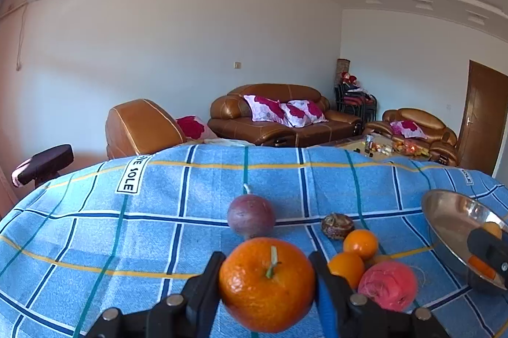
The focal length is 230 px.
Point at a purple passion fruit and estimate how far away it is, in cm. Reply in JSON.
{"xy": [251, 216], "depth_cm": 22.6}
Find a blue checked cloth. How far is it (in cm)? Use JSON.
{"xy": [90, 244], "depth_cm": 20.7}
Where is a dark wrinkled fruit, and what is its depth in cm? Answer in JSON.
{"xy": [337, 225], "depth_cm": 24.8}
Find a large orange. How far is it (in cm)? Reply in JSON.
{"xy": [267, 284], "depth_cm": 8.7}
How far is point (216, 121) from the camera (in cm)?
235.7
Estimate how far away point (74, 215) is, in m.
0.223
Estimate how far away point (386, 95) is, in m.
3.407
